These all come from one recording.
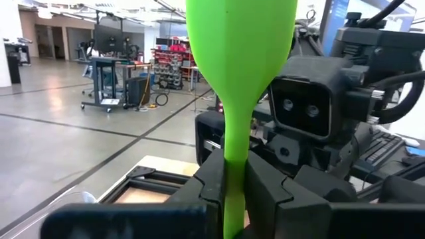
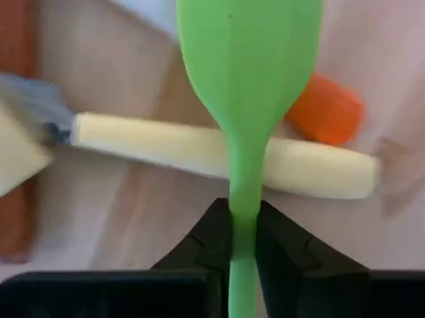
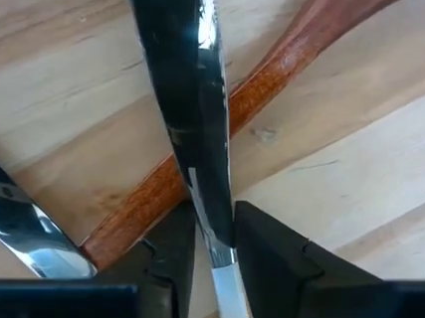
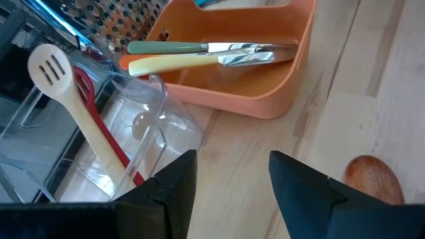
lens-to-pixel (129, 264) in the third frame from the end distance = 0.4 feet
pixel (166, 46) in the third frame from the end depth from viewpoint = 0.3 feet
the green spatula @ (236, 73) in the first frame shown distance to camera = 0.3 feet
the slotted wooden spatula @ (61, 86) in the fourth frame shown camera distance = 1.0 feet
